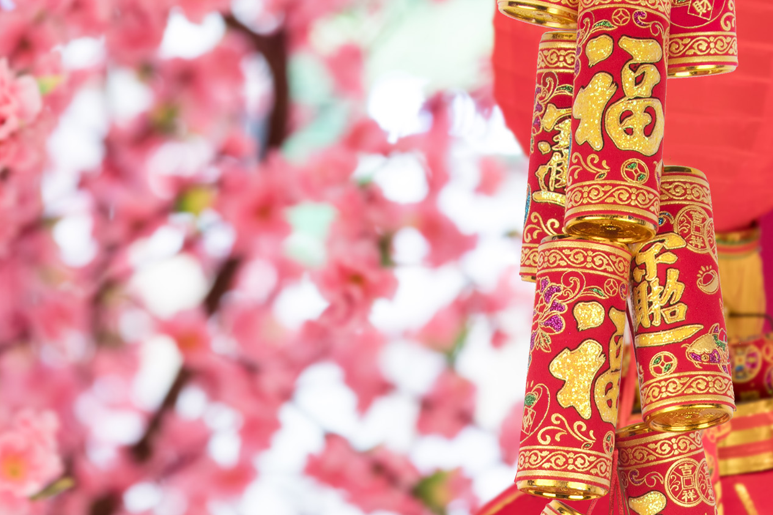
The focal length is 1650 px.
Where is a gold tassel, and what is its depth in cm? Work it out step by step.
Pixel: (741, 281)
Endpoints: (739, 230), (745, 336)
Size in the image = sqrt((745 - 739)^2 + (336 - 230)^2) = 106 px
True size: about 4.9 cm
Distance from the camera = focal length * true size / size in the image = 1650 * 4.9 / 106 = 76.3 cm
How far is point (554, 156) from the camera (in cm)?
59.9
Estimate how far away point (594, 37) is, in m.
0.567
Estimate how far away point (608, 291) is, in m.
0.568
